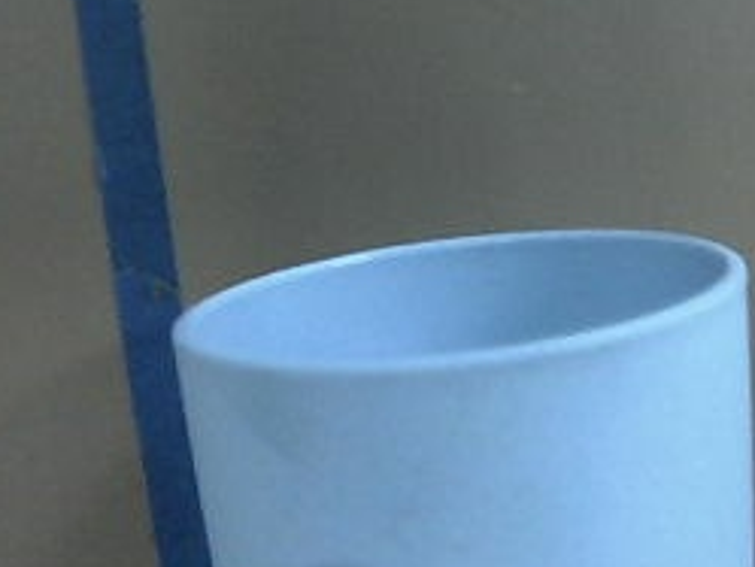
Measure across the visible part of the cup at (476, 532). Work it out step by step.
Real size ≈ 7.2 cm
Edge pixels: (213, 540), (753, 524)
Size in the image = √((753 - 213)² + (540 - 524)²) = 540 px
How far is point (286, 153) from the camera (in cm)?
23.5
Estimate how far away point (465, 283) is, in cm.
23.3
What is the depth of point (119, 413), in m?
0.227
